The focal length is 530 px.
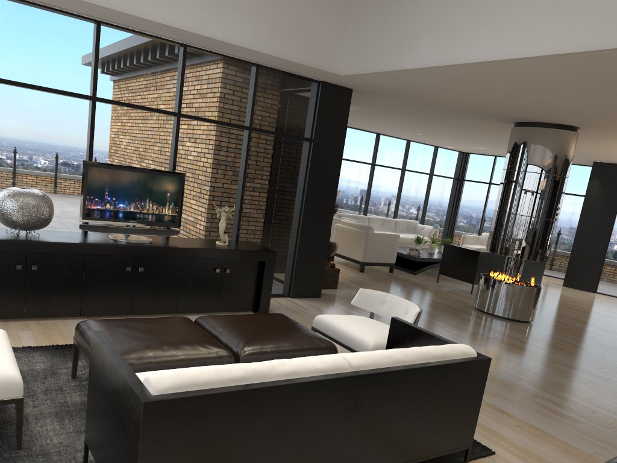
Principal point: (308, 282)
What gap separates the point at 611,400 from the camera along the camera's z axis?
4.93m

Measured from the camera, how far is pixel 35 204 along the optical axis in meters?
4.53

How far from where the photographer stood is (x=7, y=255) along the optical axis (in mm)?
4483

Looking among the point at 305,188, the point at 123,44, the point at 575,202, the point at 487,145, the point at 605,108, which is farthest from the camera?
the point at 575,202

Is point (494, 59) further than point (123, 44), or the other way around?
point (123, 44)

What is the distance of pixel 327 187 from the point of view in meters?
6.87

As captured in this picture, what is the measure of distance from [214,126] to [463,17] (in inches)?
110

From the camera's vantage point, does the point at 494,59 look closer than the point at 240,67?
Yes

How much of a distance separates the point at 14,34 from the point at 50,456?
3.87m

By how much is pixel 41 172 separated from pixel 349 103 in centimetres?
369

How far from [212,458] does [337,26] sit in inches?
199

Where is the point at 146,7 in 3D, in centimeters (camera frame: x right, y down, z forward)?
(-142, -240, 465)

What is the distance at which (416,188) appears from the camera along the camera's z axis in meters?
13.4

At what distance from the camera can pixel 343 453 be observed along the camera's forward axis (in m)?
2.59

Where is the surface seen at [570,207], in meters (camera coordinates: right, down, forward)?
(6.29, -1.81, 12.75)

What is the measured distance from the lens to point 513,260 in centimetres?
763

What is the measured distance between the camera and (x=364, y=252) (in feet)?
31.6

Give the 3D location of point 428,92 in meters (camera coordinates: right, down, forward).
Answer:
(1.40, -2.20, 6.17)

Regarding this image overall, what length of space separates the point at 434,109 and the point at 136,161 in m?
4.15

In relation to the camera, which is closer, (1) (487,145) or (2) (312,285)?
(2) (312,285)

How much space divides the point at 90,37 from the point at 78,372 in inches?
127

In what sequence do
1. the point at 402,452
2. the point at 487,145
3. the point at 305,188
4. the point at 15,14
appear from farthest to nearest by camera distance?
the point at 487,145
the point at 305,188
the point at 15,14
the point at 402,452

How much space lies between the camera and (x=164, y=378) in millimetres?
2058
